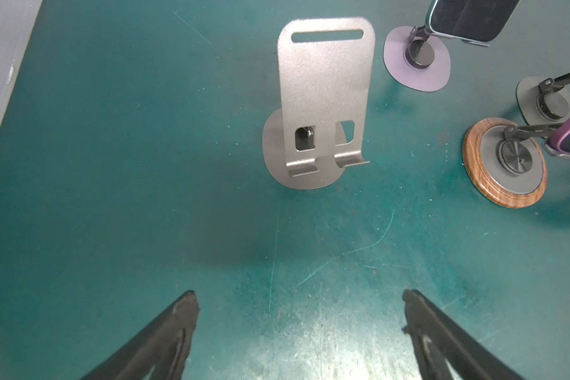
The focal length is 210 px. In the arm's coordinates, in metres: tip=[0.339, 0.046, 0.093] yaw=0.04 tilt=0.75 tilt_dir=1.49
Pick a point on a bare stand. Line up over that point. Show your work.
Bare stand: at (324, 83)
Going straight down, the gripper lands at: (286, 282)
Offset right in the picture ≈ 0.017 m
Offset up in the picture ≈ 0.113 m
Picture right, in the arm's axes = (cos(yaw), sin(yaw)) = (cos(0.04), sin(0.04)) = (0.999, 0.040)
Picture up, in the arm's axes = (-sin(yaw), cos(yaw)) = (-0.040, 0.999)
Move = offset right × picture right + offset up × picture up = 0.017 × (0.999, 0.040) + 0.113 × (-0.040, 0.999) = (0.012, 0.114) m
Target = tip + move = (0.339, 0.046) + (0.012, 0.114) = (0.351, 0.160) m
Distance to move = √(0.012² + 0.114²) = 0.115 m
Lined up before moving (within 0.02 m)? 0.115 ≥ 0.02, so no
